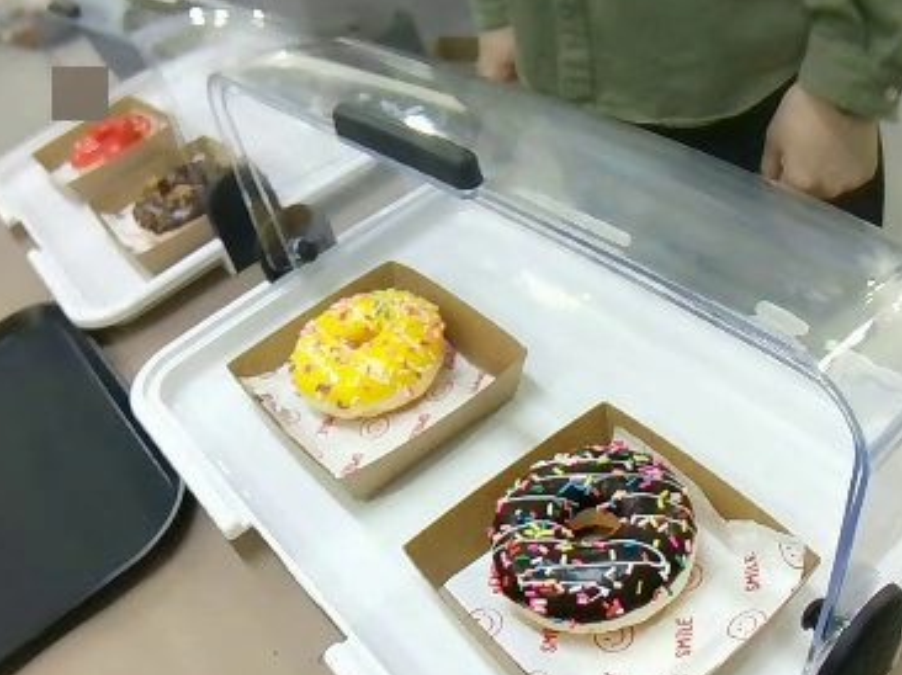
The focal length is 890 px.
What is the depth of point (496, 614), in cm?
40.2
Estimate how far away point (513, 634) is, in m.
0.40
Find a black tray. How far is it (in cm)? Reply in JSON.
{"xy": [6, 486], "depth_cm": 56.9}
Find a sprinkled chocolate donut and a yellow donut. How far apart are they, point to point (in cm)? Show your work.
Sprinkled chocolate donut: pixel (607, 491), depth ≈ 39.4 cm
Yellow donut: pixel (373, 351), depth ≈ 50.5 cm
Difference in the image plane ≈ 13.3 cm
Depth difference = 50.5 - 39.4 = 11.1 cm
Straight-line distance = √(difference in the image plane² + depth difference²) = √(13.3² + 11.1²) = 17.3 cm
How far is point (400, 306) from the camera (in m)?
0.52
